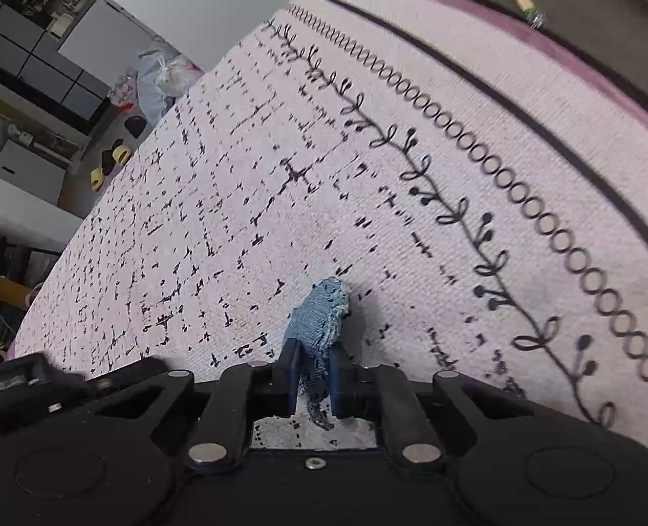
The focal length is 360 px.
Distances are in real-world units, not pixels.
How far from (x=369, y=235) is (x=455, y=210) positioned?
1.83 inches

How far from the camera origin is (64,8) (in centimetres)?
160.7

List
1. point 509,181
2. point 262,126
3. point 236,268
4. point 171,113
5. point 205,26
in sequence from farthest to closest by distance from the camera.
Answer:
1. point 205,26
2. point 171,113
3. point 262,126
4. point 236,268
5. point 509,181

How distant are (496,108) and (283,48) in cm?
23.2

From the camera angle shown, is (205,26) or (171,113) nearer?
(171,113)

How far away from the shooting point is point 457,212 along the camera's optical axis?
6.36 inches

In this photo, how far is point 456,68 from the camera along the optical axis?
18.1 centimetres

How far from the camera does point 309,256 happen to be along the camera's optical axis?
8.13 inches

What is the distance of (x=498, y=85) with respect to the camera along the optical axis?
0.161 m

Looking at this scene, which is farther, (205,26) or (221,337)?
(205,26)

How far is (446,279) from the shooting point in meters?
0.155

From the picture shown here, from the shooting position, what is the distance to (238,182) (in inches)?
10.61

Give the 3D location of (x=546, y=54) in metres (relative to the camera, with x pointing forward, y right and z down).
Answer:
(0.147, 0.122, -0.113)

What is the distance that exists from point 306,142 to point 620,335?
0.709ft

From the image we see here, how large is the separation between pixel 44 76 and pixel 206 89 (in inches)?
120.39

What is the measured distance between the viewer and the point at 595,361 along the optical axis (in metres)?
0.103

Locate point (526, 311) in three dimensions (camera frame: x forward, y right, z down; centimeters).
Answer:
(12.9, 8.1, 1.9)

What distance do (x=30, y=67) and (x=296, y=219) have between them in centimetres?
331.2

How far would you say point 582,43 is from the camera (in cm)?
16.4

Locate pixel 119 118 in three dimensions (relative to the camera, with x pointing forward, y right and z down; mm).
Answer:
(2147, -1444, -1022)

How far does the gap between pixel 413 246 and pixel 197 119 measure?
0.939 ft

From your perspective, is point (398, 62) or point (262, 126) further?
point (262, 126)

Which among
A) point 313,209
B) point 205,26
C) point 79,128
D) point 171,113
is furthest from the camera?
point 79,128
